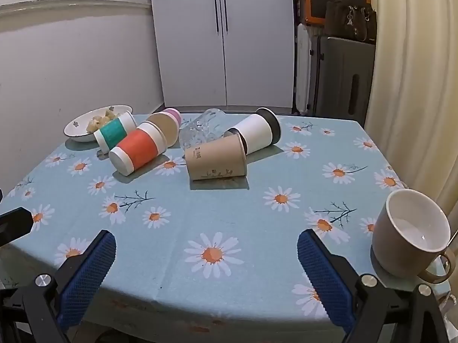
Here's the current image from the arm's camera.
the paper cup near (221,158) measured width:
0.057 m
farther from lens, the daisy-print cloth or the paper cup near (221,158):
The paper cup
the paper cup near (221,158) size along longest axis:
0.088 m
